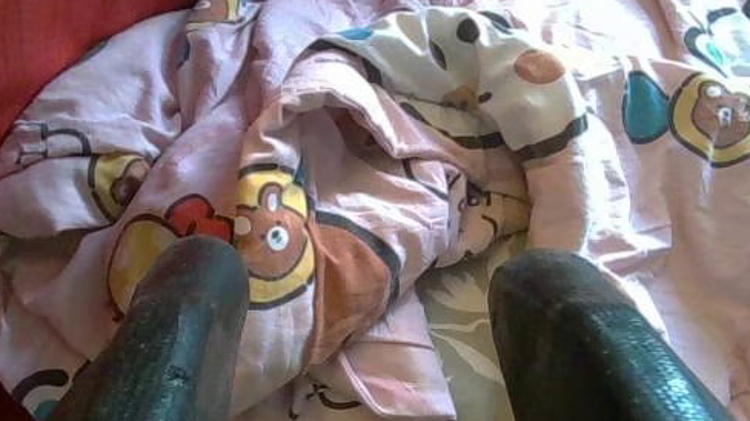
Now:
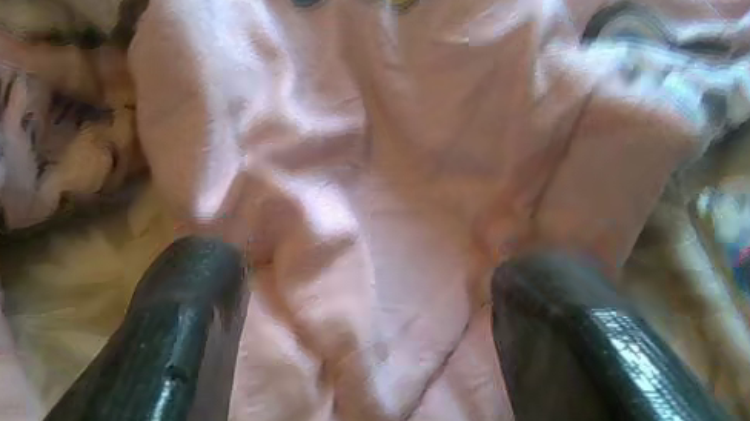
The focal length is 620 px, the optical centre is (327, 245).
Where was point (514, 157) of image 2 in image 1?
out of view
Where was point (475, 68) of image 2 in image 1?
out of view
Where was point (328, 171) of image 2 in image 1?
[638, 275]
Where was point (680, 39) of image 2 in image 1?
out of view
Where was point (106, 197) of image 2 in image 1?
[484, 255]
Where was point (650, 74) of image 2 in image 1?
out of view
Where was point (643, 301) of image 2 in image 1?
out of view
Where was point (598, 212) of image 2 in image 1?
out of view
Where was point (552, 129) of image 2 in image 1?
out of view
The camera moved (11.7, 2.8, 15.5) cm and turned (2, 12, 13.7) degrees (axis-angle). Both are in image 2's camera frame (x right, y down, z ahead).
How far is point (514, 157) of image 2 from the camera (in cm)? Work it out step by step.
Match in image 1: out of view, so can't triangulate
Estimated depth ≈ 26.2 cm
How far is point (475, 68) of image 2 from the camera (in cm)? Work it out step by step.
Match in image 1: out of view, so can't triangulate
Estimated depth ≈ 27.4 cm
